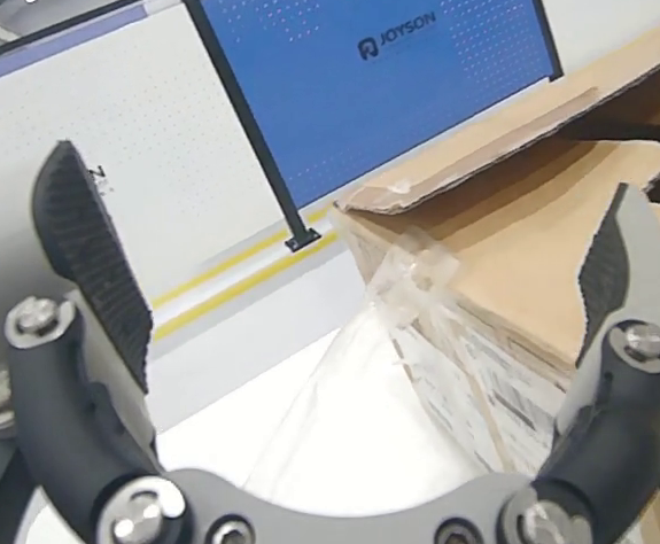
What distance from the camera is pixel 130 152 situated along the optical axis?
1.99 metres

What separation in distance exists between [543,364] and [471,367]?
68 mm

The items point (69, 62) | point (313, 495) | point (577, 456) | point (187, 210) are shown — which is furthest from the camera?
point (187, 210)

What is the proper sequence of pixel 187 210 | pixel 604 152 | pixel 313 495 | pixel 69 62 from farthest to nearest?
1. pixel 187 210
2. pixel 69 62
3. pixel 313 495
4. pixel 604 152

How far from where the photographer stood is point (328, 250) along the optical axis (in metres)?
2.16

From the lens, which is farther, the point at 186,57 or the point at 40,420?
the point at 186,57

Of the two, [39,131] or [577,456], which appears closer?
[577,456]

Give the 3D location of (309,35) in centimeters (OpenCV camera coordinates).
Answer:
(-8.2, -94.9, 208.4)

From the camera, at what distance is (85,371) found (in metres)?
0.08

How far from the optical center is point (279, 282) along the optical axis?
207.8cm

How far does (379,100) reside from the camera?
2.29 m

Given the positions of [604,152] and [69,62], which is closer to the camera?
[604,152]

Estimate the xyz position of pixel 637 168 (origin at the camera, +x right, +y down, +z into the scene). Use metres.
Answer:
(0.128, -0.042, 0.221)

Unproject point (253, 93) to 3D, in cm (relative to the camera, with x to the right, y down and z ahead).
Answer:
(-30.5, -70.4, 209.9)

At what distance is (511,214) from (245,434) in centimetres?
31.0

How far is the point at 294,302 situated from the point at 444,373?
163.7cm

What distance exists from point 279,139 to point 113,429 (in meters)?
2.20

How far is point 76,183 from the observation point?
10.5 centimetres

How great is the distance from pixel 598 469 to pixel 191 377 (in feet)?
5.84

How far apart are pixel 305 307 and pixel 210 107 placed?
33.84 inches

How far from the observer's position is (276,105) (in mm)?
2148

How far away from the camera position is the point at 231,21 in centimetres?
196.5

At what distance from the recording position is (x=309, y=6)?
2.04 meters
